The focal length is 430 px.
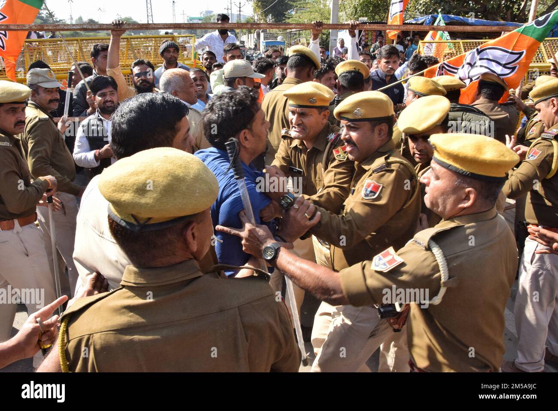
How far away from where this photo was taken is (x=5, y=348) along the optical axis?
1.75 metres

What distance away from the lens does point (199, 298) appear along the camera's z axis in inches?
58.2

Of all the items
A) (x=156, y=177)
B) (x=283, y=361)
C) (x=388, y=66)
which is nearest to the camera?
(x=156, y=177)

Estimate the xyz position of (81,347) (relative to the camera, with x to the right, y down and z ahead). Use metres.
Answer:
(-0.64, 0.46, 1.41)

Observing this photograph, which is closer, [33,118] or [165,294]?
[165,294]

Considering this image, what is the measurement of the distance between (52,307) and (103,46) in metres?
6.13

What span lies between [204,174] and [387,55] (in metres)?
7.44

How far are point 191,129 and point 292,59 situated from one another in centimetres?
171

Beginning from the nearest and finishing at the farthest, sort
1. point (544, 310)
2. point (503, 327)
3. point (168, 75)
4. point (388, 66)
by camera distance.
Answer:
point (503, 327), point (544, 310), point (168, 75), point (388, 66)

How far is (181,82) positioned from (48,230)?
208 cm

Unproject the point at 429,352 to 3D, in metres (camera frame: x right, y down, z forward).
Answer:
(0.75, 0.74, 2.18)

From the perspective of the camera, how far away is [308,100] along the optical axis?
3516 mm

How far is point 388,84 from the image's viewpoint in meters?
8.29

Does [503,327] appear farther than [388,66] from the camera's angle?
No

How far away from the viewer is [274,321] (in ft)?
5.08

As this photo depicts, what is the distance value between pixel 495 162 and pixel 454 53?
7.59 m

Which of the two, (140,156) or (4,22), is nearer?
(140,156)

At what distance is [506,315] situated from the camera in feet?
14.9

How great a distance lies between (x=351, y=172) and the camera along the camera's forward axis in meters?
3.29

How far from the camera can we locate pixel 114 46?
17.3ft

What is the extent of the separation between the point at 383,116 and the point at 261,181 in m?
0.97

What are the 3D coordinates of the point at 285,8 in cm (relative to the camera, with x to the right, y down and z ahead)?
(104, -3280, 7231)
